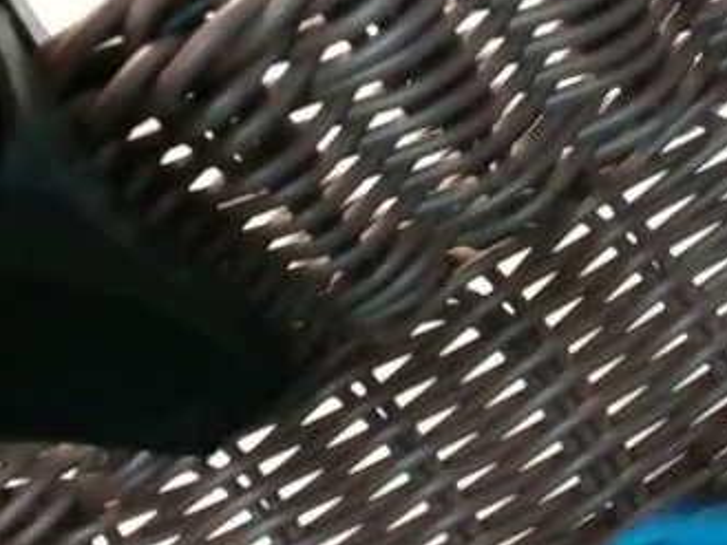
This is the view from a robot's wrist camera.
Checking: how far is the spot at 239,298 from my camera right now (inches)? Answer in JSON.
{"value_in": 7.8}
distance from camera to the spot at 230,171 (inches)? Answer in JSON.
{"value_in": 7.5}
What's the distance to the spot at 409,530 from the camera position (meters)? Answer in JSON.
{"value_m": 0.222}
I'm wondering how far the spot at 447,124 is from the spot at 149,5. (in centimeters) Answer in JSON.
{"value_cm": 4.8}
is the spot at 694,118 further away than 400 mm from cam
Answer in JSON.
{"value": false}
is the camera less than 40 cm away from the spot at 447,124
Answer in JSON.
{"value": true}
